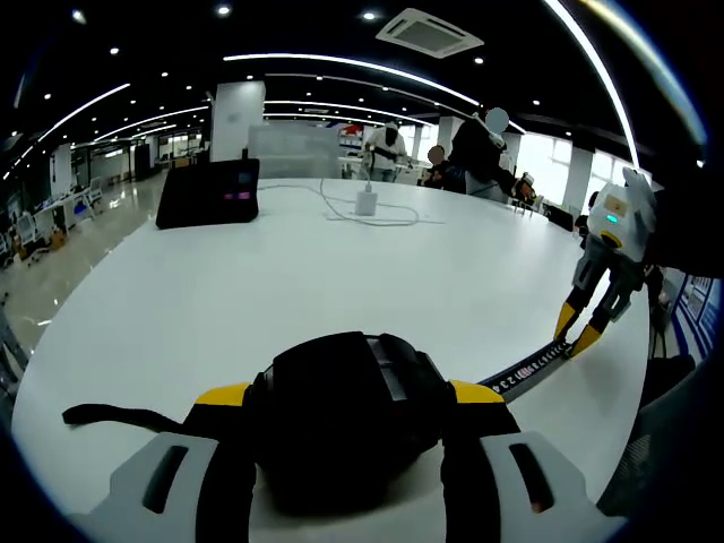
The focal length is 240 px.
What is the distance between the camera and the spot at pixel <164, 351>?
1) 3.0 inches
2) 5.9 inches

2) 5.9 inches

Is the spot at pixel <191, 236> nearer than 5.7 inches to the camera or not?
1) Yes
2) No

2) No

How much more distant from the viewpoint is the spot at pixel <408, 114> than the spot at pixel <458, 300>?
1) 310.0 inches
2) 197.0 inches

2) 197.0 inches

How far are the spot at pixel <164, 351> and the spot at pixel <458, 300> from each other?
1) 27.1 inches
2) 5.8 inches
3) 2.7 inches
4) 12.5 inches

4) 12.5 inches

Which object lies further away from the lens, the spot at pixel <462, 198> or the spot at pixel <442, 130>?
1) the spot at pixel <462, 198>
2) the spot at pixel <442, 130>

2) the spot at pixel <442, 130>

